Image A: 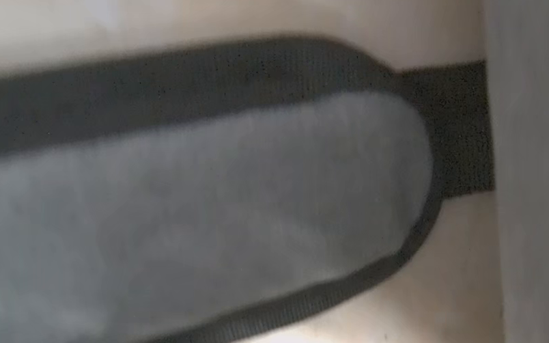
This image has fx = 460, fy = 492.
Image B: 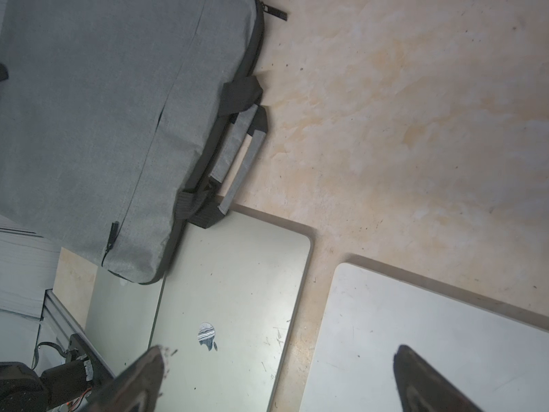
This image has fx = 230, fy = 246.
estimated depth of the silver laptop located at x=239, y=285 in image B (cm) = 27.4
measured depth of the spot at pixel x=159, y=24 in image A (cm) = 9.7
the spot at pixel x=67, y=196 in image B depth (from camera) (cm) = 36.7
